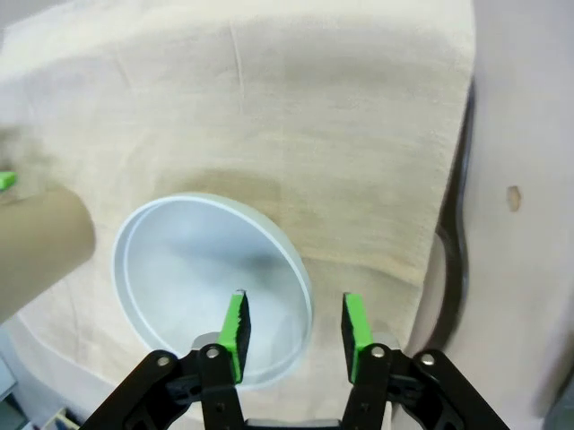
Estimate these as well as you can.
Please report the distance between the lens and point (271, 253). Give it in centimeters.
18.3cm
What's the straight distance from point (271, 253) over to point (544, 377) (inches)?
9.7in
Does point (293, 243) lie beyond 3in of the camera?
Yes
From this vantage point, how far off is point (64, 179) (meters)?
0.222m
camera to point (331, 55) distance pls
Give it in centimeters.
14.5cm
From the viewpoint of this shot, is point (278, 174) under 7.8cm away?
No
